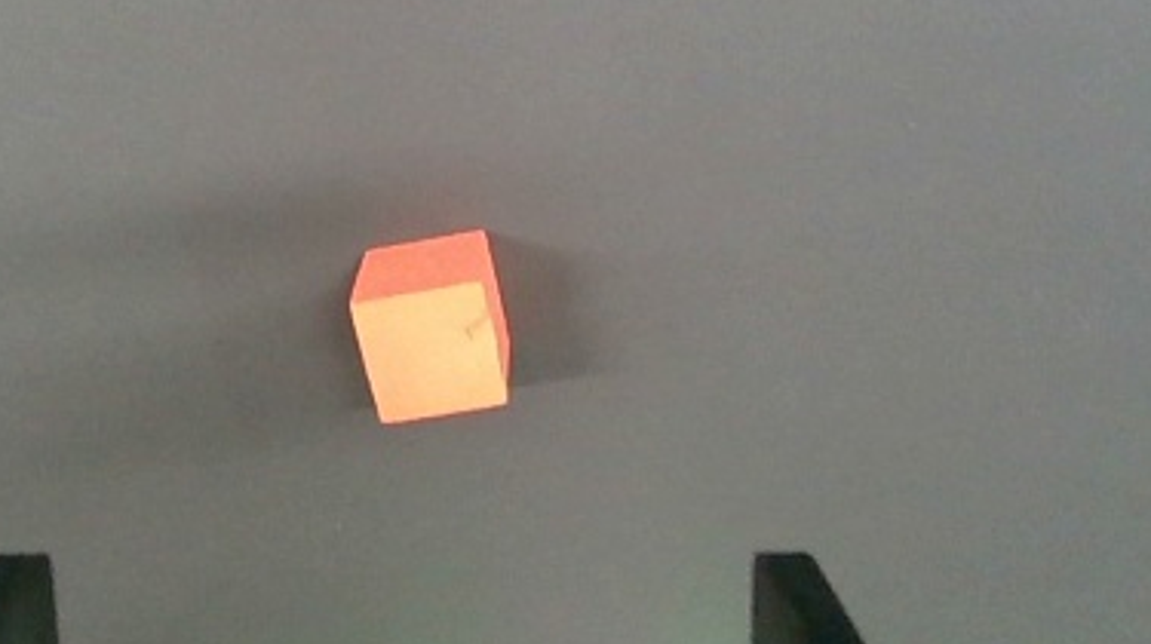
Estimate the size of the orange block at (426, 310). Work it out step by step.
True size ≈ 8.1 cm
Edges: (415, 244), (446, 416)
Size in the image = √((446 - 415)² + (416 - 244)²) = 175 px
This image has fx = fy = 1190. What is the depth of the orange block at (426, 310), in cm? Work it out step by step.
Distance from the camera = focal length × true size / size in the image = 1190 × 8.1 / 175 = 55.1 cm
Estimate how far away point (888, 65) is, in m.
0.54
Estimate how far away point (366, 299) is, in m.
0.53
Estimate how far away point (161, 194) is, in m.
0.57
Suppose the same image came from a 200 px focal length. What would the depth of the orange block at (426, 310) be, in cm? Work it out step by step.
Distance from the camera = focal length × true size / size in the image = 200 × 8.1 / 175 = 9.3 cm
